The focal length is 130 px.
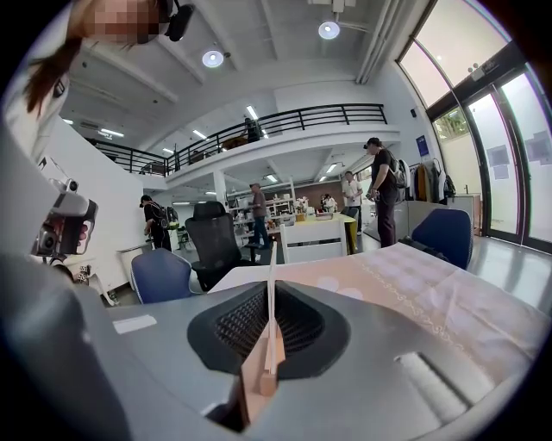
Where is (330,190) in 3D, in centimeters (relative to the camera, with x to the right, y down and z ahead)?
(317.9, -155.4, 695.3)

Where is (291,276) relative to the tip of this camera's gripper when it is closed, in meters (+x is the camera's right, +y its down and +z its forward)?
(0.064, 0.137, 0.292)

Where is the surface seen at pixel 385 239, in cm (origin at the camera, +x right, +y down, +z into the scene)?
(152.3, 29.6, 145.4)

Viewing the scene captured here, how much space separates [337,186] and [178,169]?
790.0 cm

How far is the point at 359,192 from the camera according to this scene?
9.221ft

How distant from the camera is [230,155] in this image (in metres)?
3.36

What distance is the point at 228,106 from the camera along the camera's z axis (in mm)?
4508

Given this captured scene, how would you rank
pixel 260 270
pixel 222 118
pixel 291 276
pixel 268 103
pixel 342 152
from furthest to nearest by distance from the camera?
pixel 222 118, pixel 268 103, pixel 342 152, pixel 260 270, pixel 291 276

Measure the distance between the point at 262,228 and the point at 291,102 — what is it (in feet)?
13.05

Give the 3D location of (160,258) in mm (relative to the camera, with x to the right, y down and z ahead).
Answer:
(-781, 280, 710)

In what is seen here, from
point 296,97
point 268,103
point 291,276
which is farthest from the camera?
point 268,103

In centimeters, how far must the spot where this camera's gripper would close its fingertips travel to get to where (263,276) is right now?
36.0

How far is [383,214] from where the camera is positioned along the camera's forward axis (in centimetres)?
145.8

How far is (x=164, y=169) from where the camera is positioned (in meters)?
4.21

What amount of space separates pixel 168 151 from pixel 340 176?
10243 mm

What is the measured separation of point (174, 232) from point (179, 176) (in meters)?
3.14

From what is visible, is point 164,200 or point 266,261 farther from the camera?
point 164,200

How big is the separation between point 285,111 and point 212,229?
12.550 ft

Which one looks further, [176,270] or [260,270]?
[176,270]

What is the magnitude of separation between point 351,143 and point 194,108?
5.68m

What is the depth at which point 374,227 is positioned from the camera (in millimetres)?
2777

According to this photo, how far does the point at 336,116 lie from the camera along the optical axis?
294.6cm

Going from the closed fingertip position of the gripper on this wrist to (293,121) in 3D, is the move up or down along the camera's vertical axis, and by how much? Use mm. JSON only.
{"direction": "up", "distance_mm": 2894}

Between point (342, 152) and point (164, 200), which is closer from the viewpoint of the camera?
point (342, 152)

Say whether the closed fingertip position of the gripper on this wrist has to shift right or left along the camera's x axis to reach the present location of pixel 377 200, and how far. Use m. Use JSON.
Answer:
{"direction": "right", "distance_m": 1.411}

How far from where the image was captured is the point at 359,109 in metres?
2.79

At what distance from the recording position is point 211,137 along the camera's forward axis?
3.72 m
